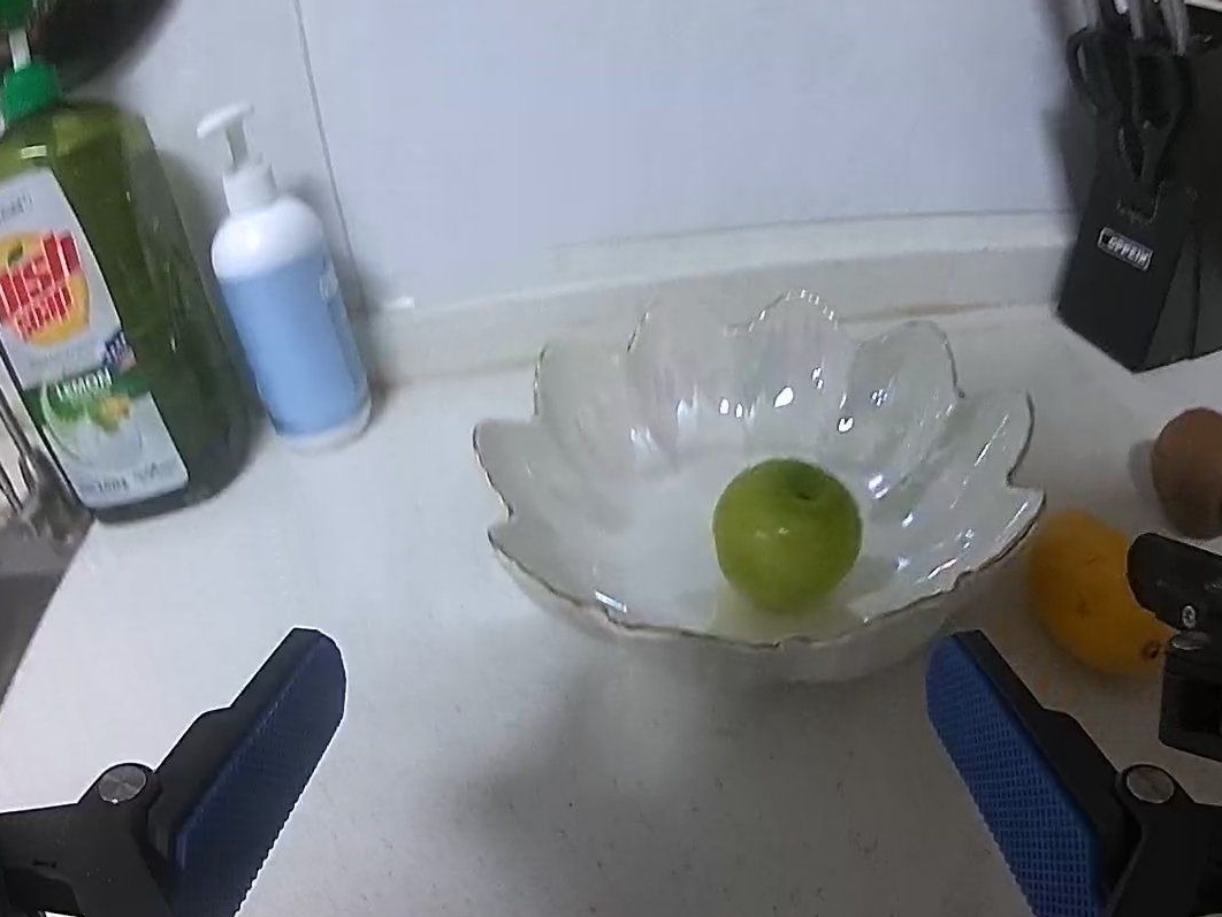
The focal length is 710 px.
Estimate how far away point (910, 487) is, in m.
0.265
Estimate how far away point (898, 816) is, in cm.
17.9
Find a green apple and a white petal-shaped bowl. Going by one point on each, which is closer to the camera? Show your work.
Green apple: pixel (787, 522), depth ≈ 22.1 cm
White petal-shaped bowl: pixel (627, 455), depth ≈ 29.8 cm
Compare the depths: 22.1 < 29.8
Answer: green apple
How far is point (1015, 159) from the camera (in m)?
0.390
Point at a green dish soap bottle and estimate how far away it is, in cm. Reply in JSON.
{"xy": [77, 246], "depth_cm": 23.7}
